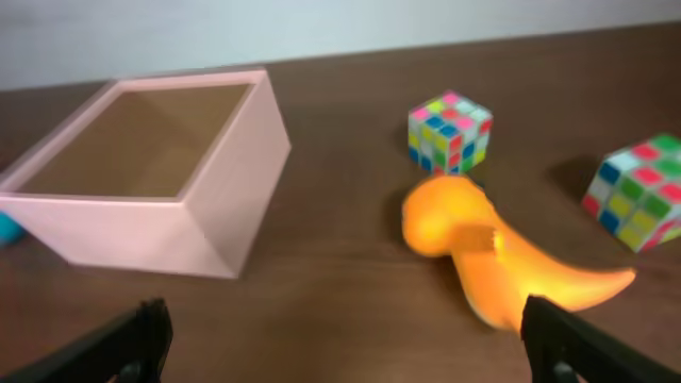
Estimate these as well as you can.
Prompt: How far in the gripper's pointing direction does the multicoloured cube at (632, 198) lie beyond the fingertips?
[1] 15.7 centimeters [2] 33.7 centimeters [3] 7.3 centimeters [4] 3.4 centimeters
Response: 1

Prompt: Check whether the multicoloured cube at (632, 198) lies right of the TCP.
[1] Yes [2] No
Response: 1

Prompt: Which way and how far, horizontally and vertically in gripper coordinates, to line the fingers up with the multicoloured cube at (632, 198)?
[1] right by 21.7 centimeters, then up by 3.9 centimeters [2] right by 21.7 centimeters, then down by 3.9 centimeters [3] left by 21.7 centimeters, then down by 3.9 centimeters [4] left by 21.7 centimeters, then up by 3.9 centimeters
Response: 2

